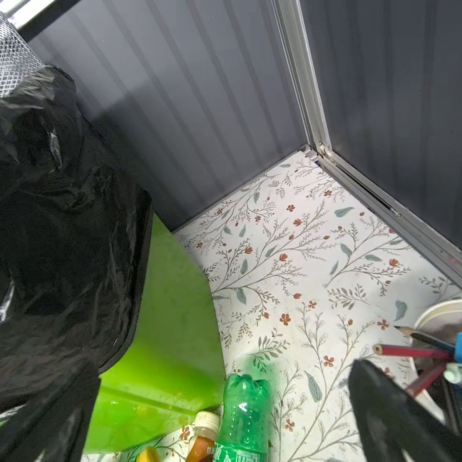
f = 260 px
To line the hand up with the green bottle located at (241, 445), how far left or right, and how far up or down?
2.1 cm to the right, then 24.1 cm down
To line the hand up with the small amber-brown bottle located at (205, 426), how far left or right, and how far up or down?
2.2 cm to the left, then 27.9 cm down
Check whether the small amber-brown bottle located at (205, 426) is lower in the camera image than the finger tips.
yes
